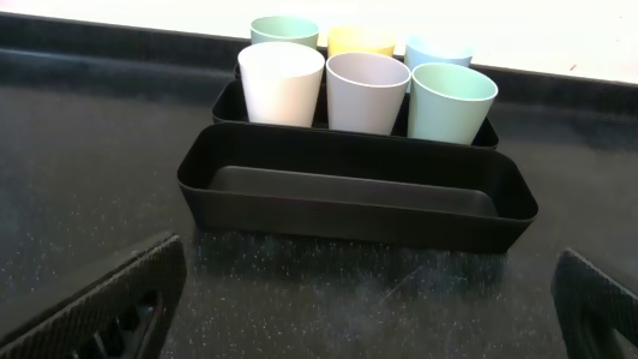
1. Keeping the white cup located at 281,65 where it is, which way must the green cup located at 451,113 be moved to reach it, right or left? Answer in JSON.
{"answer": "left"}
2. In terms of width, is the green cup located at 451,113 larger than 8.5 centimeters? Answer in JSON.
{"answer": false}
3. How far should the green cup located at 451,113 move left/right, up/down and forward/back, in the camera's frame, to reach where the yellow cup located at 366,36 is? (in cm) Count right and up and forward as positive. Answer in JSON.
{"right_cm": -6.7, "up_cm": 9.3, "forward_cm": 10.5}
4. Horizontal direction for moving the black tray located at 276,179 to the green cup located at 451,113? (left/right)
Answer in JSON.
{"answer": "right"}
